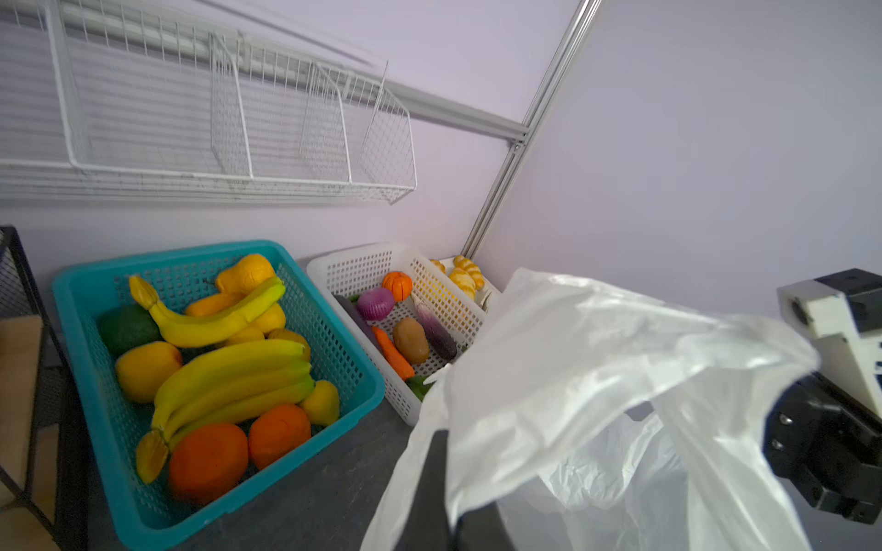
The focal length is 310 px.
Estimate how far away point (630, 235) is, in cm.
68.5
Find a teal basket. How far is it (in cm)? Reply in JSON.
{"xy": [148, 508], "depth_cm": 28.0}
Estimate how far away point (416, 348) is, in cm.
58.0
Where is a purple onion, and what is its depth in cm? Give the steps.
Location: (375, 305)
Edges: (358, 310), (393, 299)
Apparent size = sqrt((393 - 358)^2 + (310 - 299)^2) = 37 px
Real size ≈ 7.2 cm
Depth = focal length * real size / apparent size = 310 * 7.2 / 37 = 60.3 cm
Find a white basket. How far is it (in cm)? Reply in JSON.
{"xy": [347, 272], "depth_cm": 63.1}
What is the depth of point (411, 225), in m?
0.774
